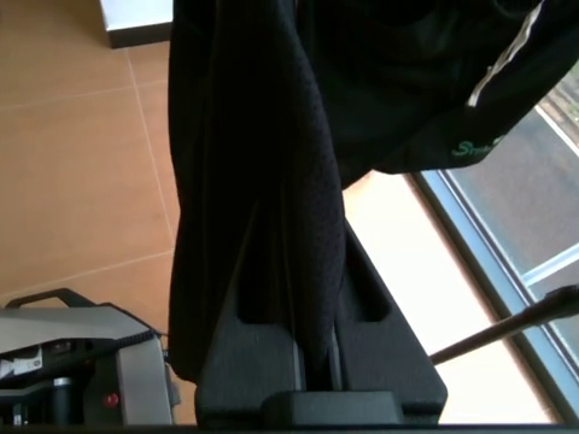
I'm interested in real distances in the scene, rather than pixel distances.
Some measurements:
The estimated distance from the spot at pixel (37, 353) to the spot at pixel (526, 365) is 1.4 m.
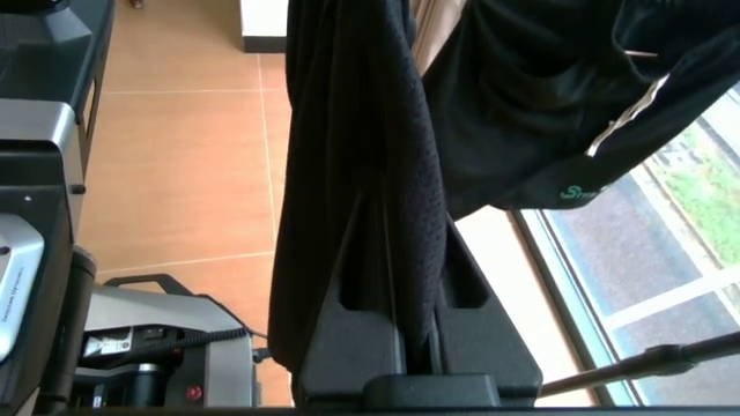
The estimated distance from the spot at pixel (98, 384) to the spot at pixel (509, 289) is 1.3 m.
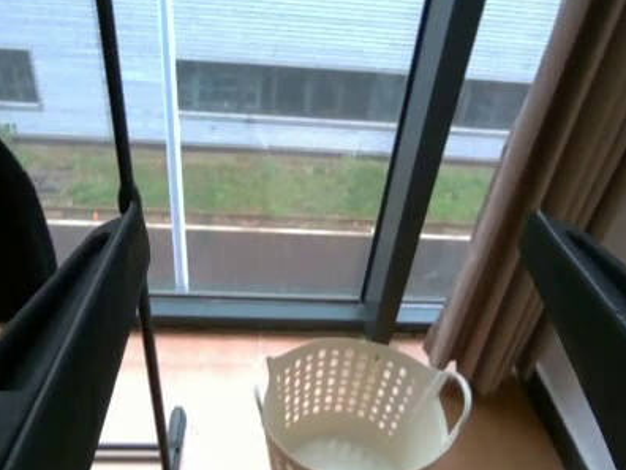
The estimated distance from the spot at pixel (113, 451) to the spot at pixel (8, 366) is 1.4 m.
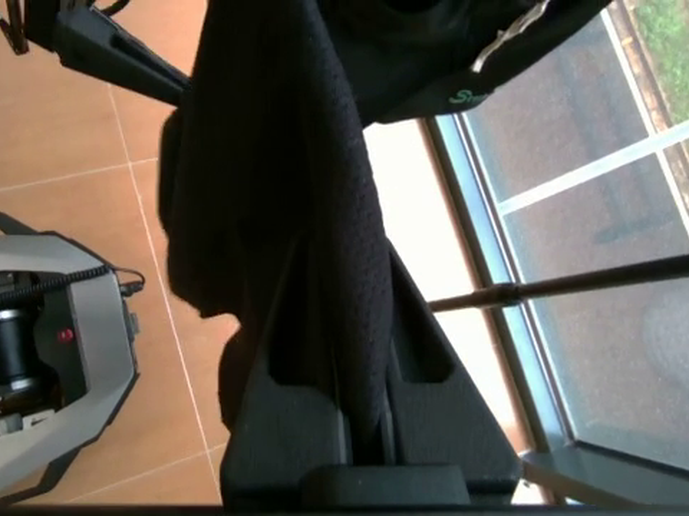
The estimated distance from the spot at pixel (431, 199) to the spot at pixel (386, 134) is 0.3 m.
